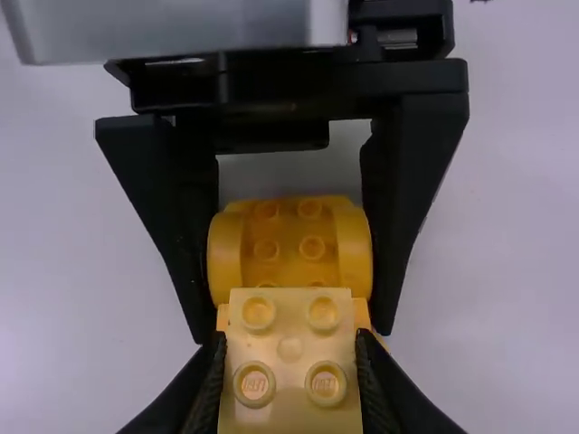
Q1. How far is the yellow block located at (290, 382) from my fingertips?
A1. 0.011 m in a straight line.

